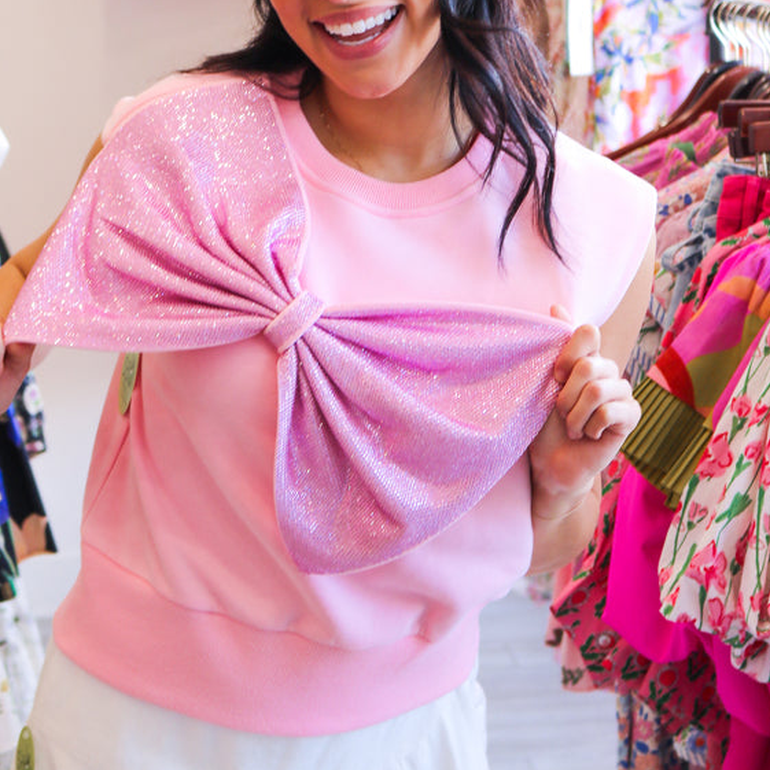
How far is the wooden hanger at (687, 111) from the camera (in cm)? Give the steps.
Edges: (619, 159), (735, 61)
Physical span ≈ 21.2 cm
Apparent span = √((735 − 619)² + (159 − 61)²) = 152 px
Focal length ≈ 1380 px
Distance = focal length × physical span / apparent span = 1380 × 21.2 / 152 = 192.5 cm
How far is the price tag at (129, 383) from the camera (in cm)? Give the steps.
Edges: (132, 351), (122, 415)
Physical span ≈ 5.5 cm
Apparent span = √((132 − 122)² + (415 − 351)²) = 65 px
Distance = focal length × physical span / apparent span = 1380 × 5.5 / 65 = 116.8 cm
